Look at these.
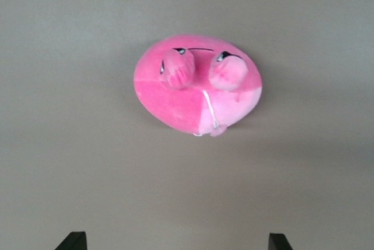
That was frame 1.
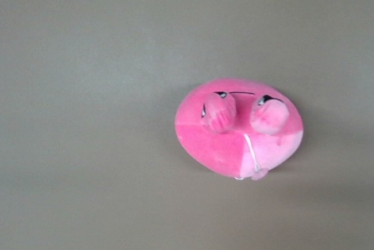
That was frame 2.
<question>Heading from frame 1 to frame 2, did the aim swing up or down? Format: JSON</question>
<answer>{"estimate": "up"}</answer>
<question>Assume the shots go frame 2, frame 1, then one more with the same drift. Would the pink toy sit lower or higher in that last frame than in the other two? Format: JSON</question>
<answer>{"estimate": "higher"}</answer>
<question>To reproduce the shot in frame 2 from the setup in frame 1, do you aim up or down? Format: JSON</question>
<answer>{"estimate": "up"}</answer>
